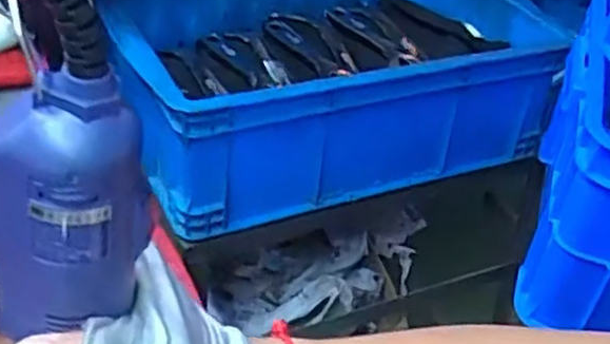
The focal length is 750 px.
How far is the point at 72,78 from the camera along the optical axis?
0.211m

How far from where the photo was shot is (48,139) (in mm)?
216

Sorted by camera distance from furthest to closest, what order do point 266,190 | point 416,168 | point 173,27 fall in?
point 173,27 → point 416,168 → point 266,190

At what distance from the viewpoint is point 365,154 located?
811mm

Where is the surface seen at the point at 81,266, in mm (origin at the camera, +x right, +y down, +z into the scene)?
(-70, 30, 240)

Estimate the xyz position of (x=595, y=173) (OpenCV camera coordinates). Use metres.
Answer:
(0.214, 0.001, 0.547)

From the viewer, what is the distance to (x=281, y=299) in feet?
3.223

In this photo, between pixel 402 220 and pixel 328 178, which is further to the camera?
pixel 402 220

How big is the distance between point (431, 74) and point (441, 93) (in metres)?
0.043

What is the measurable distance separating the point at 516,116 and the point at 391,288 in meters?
0.294

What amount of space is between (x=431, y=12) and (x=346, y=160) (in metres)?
0.320

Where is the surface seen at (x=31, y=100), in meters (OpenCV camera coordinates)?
(-0.077, -0.020, 0.214)

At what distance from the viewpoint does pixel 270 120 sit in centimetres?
71.7

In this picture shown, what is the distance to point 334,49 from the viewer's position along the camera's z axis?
96.4 centimetres

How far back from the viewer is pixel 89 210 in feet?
0.738

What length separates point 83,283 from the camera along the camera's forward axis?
246mm

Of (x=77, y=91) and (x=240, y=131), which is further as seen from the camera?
(x=240, y=131)

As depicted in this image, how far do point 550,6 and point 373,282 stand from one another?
139.4 cm

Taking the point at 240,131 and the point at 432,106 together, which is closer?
the point at 240,131

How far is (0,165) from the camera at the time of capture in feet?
0.728

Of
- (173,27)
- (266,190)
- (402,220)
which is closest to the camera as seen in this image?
(266,190)

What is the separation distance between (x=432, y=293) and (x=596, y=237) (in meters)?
0.457

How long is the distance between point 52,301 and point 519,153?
0.759 meters
